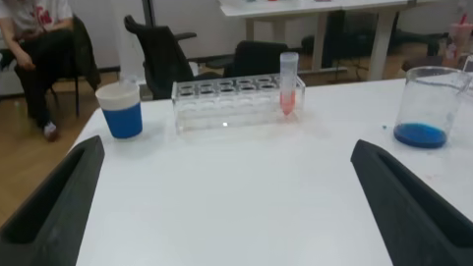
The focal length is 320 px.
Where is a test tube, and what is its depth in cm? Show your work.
Pixel: (289, 58)
Endpoints: (289, 52), (289, 113)
Size in the image = 113 - 52 = 61 px
Physical size ~ 10.8 cm
Distance from the camera = focal length * physical size / size in the image = 320 * 10.8 / 61 = 56.7 cm
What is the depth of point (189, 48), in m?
3.40
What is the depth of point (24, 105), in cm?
280.0
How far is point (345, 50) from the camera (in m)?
3.16
